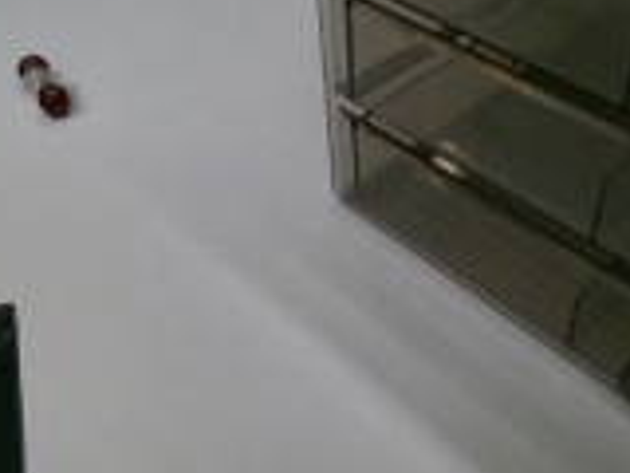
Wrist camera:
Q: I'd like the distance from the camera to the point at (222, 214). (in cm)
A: Approximately 25.2cm.
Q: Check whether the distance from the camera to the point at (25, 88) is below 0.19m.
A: No
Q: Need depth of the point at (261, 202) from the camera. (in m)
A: It's roughly 0.254m from the lens.
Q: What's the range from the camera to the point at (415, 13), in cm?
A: The camera is 19.0cm from the point at (415, 13).
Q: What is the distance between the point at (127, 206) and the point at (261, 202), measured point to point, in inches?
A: Approximately 1.6in.
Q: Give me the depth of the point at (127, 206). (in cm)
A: About 25.9cm from the camera.
